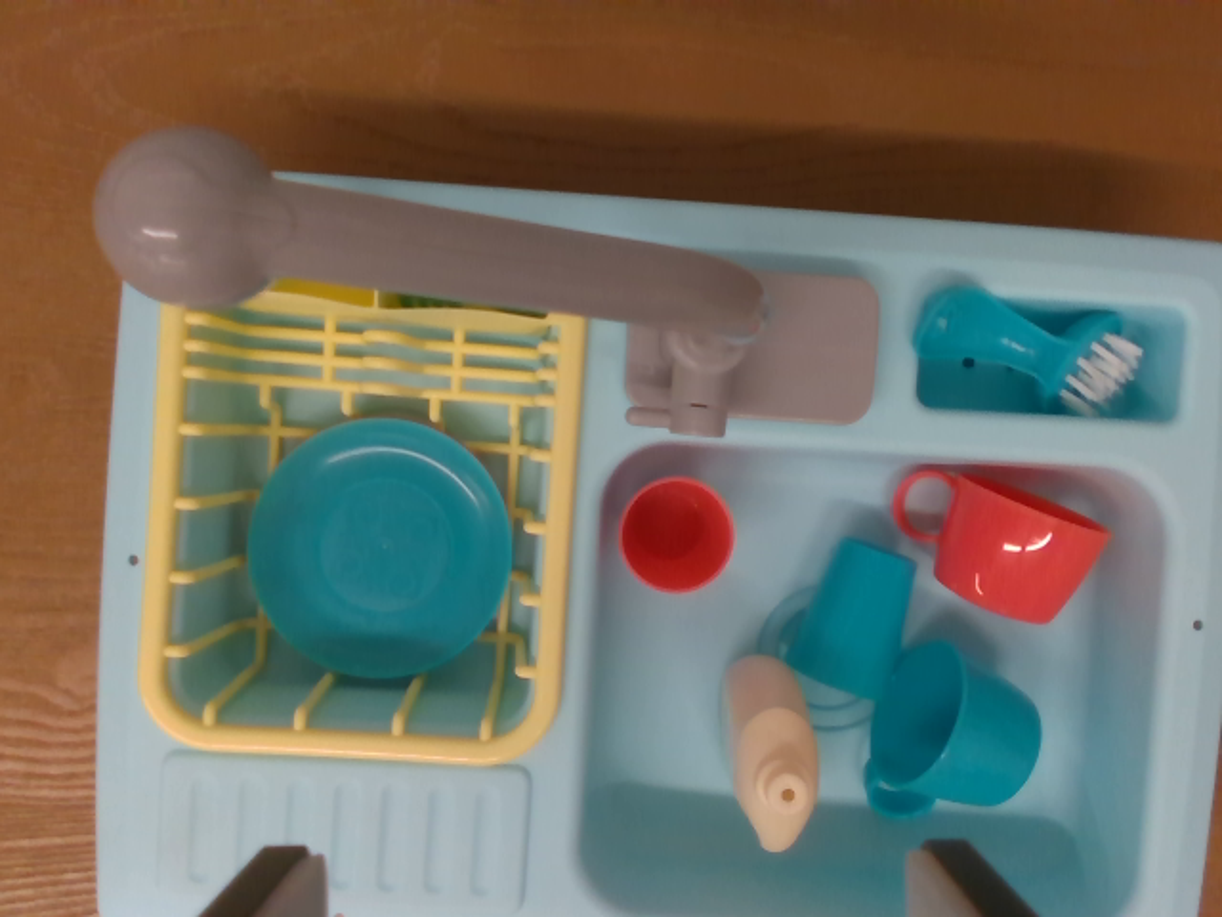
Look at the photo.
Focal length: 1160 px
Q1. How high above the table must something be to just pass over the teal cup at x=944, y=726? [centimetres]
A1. Around 8.8 centimeters

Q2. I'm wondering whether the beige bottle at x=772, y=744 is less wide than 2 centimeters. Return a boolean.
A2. False

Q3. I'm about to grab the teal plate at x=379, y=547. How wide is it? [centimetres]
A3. Around 9.6 centimeters

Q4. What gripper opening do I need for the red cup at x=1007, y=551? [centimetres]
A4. Around 4.4 centimeters

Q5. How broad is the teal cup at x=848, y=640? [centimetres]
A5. Around 3.5 centimeters

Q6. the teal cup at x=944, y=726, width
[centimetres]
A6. Around 6.4 centimeters

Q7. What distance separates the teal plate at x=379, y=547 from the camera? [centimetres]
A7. Around 44.3 centimeters

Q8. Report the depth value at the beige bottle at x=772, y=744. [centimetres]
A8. Around 38.1 centimeters

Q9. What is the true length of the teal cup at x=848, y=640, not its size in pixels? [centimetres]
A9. Around 5.5 centimeters

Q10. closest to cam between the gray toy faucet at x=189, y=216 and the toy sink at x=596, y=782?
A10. The gray toy faucet

